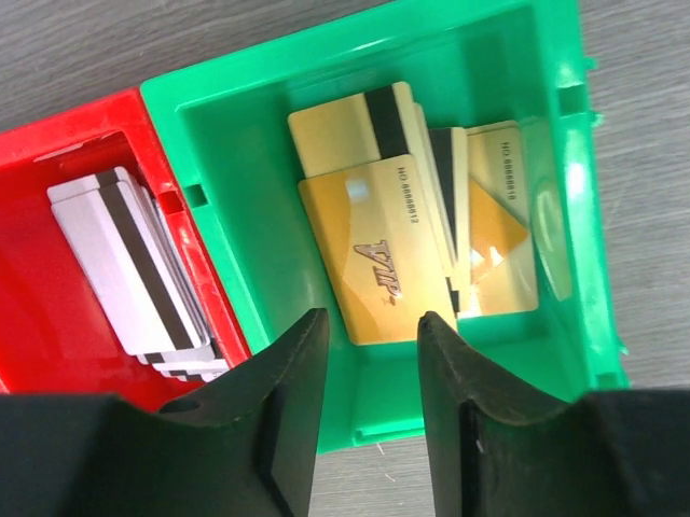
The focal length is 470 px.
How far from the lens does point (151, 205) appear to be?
0.22 m

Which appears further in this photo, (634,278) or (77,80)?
(77,80)

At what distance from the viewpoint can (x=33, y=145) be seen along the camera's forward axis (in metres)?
0.15

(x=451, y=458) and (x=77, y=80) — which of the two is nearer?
(x=451, y=458)

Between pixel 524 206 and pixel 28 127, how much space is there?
18.3 cm

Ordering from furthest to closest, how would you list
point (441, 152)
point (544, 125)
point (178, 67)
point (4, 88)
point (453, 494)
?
point (4, 88) > point (178, 67) > point (441, 152) > point (544, 125) > point (453, 494)

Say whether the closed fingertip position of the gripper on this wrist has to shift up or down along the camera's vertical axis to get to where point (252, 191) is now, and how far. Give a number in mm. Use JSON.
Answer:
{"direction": "up", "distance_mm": 44}

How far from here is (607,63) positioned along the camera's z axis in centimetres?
17.7

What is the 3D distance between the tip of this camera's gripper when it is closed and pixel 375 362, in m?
0.10

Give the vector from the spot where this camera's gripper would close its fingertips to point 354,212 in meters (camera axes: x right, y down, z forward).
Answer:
(-0.004, -0.040, 0.058)

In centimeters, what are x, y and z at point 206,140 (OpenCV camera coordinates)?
(-4.2, -3.6, 14.8)

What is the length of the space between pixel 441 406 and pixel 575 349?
91 millimetres

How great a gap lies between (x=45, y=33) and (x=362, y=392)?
0.22 m

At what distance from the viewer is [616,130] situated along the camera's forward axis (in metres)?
0.18

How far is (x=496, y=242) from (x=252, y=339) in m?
0.11

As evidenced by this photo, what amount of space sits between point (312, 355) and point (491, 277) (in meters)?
0.12

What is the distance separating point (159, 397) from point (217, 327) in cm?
13.2

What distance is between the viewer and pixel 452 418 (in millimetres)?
80

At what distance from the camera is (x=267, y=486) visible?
2.74 inches

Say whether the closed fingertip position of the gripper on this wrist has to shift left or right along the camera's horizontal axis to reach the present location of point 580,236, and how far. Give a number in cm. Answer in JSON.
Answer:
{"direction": "right", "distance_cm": 5.9}

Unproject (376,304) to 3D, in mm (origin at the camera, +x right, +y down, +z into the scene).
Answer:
(16, 22, 222)

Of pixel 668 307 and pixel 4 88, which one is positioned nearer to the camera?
pixel 668 307

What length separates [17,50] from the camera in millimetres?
230

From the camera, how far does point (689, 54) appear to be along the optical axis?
0.17 metres

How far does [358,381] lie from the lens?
0.24m

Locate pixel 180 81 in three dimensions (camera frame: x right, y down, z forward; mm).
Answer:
(-46, -50, 136)

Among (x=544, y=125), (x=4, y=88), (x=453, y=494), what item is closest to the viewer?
(x=453, y=494)
